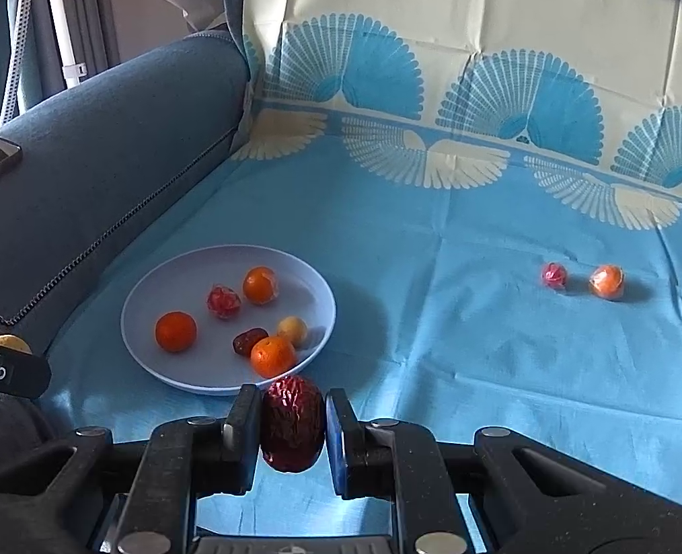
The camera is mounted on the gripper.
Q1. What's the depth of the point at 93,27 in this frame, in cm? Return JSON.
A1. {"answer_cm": 97.9}

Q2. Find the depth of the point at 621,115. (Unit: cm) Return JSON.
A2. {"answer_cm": 69.2}

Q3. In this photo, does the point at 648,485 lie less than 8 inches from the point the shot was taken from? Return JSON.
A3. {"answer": false}

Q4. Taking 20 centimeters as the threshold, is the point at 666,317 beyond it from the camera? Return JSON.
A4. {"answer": true}

